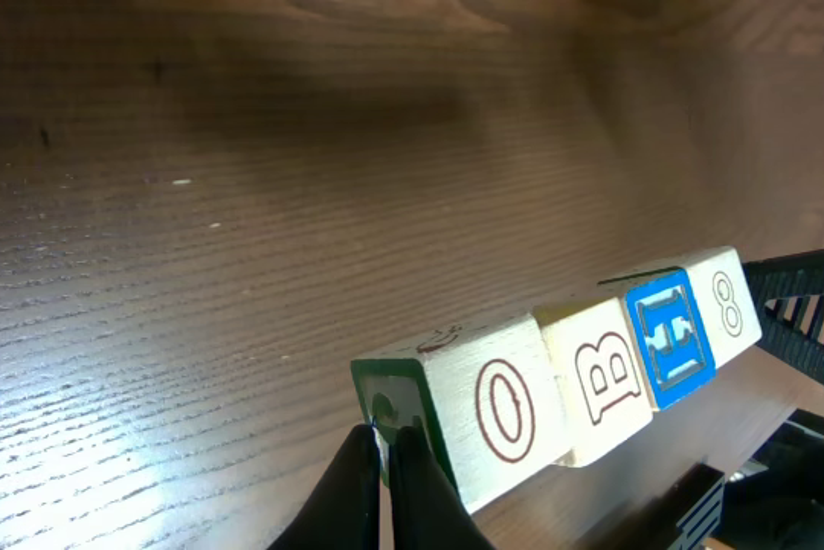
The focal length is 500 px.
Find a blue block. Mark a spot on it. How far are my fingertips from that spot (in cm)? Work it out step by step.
Where the fingertips would meet: at (380, 452), depth ≈ 9.5 cm
Blue block: at (663, 307), depth ≈ 12.7 cm
Ahead = object depth - fingertip depth = 12.7 - 9.5 = 3.2 cm
Right of the fingertips ≈ 7.2 cm
Down from the fingertips ≈ -2.6 cm
Distance = √(ahead² + right² + down²) = √(3.2² + 7.2² + (-2.6)²) = 8.3 cm
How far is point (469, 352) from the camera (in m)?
0.09
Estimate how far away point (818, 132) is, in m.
0.56
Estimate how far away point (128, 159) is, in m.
0.15
